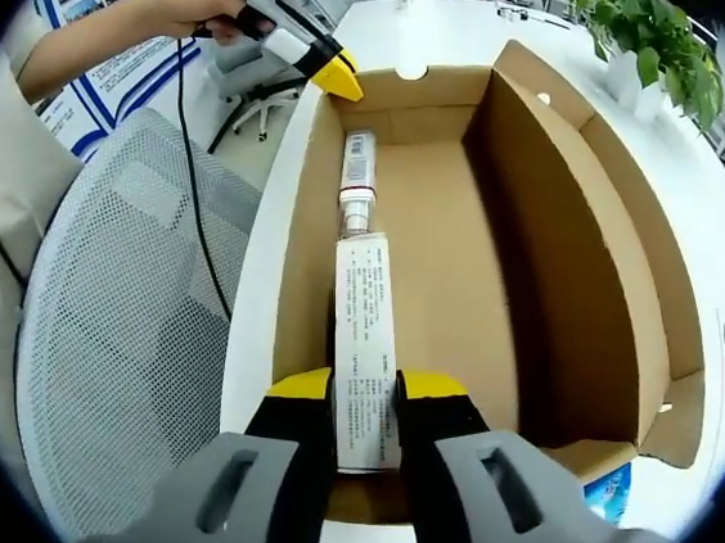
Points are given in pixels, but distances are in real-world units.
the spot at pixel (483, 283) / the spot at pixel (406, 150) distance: 154 mm
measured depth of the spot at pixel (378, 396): 107 mm
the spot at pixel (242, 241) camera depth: 256 mm
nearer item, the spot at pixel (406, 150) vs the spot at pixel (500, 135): the spot at pixel (500, 135)
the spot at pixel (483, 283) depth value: 183 mm
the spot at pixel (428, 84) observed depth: 190 mm
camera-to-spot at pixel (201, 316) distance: 217 mm
